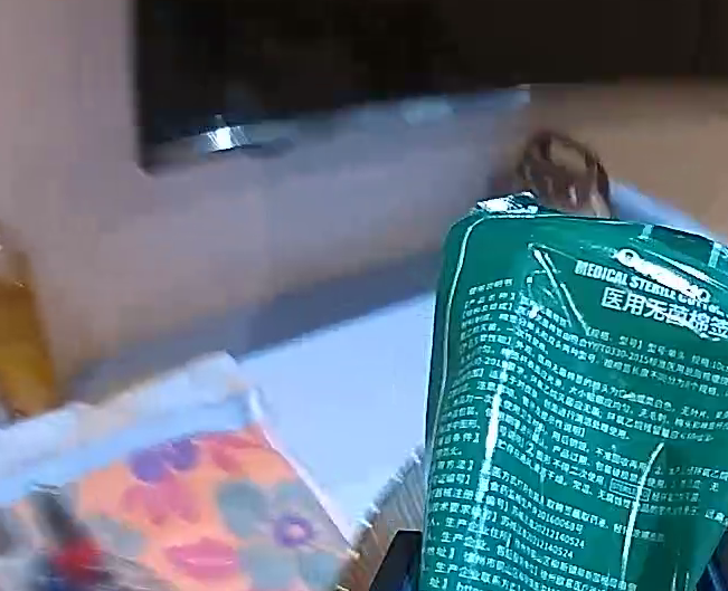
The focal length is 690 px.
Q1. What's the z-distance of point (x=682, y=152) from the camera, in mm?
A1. 655 millimeters

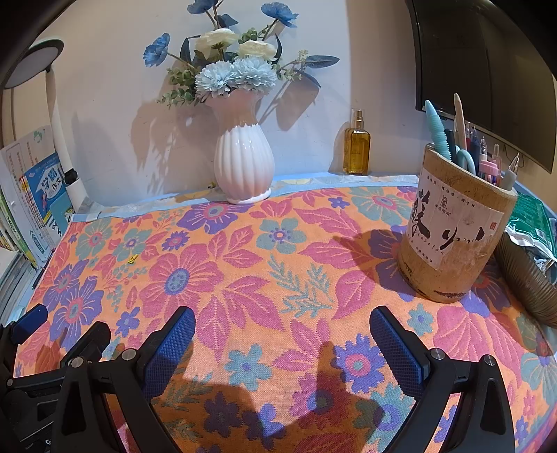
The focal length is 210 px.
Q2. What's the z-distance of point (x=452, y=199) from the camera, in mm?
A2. 115 millimeters

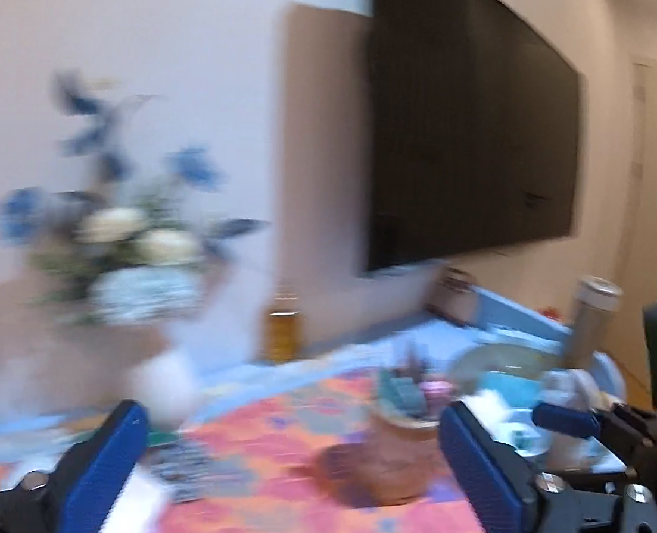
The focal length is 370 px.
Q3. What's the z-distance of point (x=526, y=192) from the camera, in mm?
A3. 760 millimeters

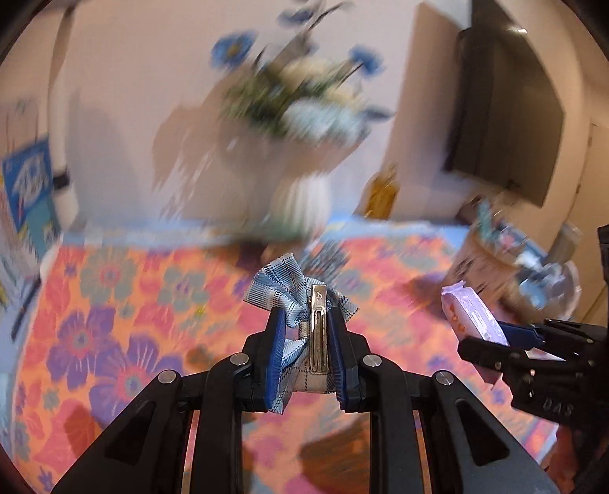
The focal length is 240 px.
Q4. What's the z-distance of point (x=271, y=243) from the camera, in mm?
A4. 288 millimeters

